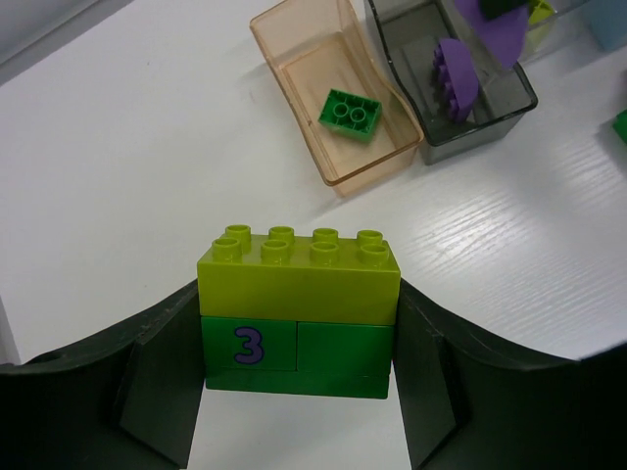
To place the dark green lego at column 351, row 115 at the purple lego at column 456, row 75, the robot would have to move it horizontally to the right in the image.
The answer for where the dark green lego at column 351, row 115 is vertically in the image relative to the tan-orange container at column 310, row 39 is down.
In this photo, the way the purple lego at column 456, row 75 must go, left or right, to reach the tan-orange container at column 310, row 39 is left.
